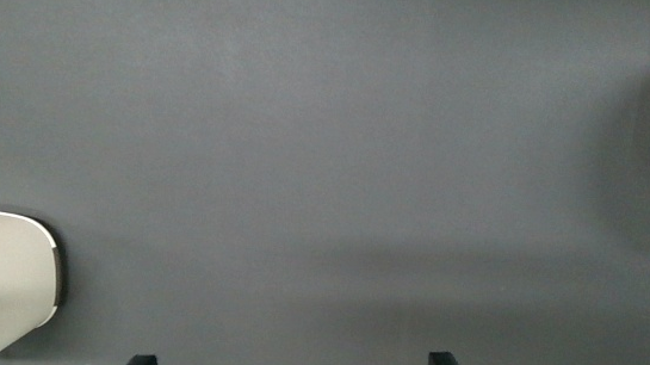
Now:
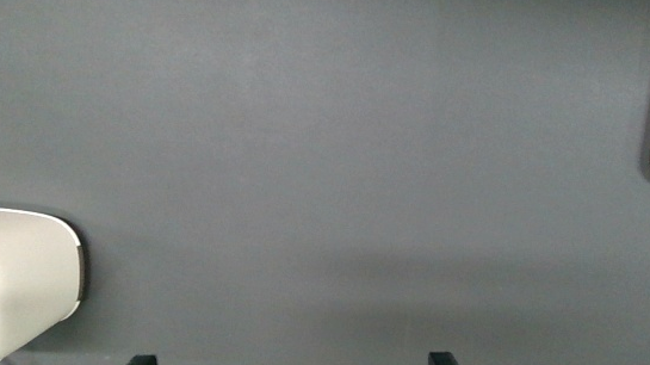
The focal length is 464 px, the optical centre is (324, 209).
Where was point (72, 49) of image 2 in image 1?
[43, 38]
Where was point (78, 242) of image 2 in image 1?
[53, 244]
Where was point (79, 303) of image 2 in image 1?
[56, 308]
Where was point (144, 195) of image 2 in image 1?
[124, 193]
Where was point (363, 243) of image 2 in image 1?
[356, 242]
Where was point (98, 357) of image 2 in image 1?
[79, 364]
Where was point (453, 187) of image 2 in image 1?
[452, 182]
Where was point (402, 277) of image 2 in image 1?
[398, 277]
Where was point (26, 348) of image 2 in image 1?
[1, 357]
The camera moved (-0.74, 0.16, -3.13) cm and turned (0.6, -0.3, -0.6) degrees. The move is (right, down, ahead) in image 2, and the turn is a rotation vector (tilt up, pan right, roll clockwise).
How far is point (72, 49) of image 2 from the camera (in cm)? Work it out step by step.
Match in image 1: (43, 38)
Lens distortion: small
Without the rotation = (43, 38) rotated by (-0.6, 0.3, 0.6) degrees = (49, 41)
Shift in x = 49 - 72 = -23 px
Pixels from centre = 49 - 324 = -275 px
Depth = (focal length · move right - pixels from centre · move ahead) / shift = (464 · (-0.74) - (-275) · (-3.13)) / (-23) = (-343.36 - 860.75) / (-23) = -1204.11 / (-23) = 52.4 cm
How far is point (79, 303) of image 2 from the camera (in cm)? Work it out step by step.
Match in image 1: (56, 308)
Lens distortion: small
Without the rotation = (56, 308) rotated by (-0.6, 0.3, 0.6) degrees = (58, 310)
Shift in x = 58 - 79 = -21 px
Pixels from centre = 58 - 324 = -266 px
Depth = (focal length · move right - pixels from centre · move ahead) / shift = (464 · (-0.74) - (-266) · (-3.13)) / (-21) = (-343.36 - 832.58) / (-21) = -1175.94 / (-21) = 56.0 cm
